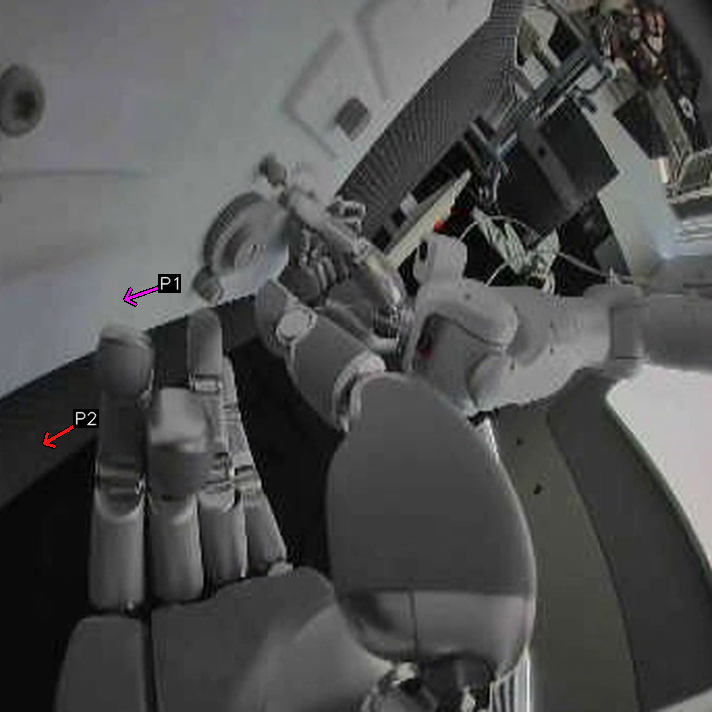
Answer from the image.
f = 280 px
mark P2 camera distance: 120 mm
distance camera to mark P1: 135 mm
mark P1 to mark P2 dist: 126 mm
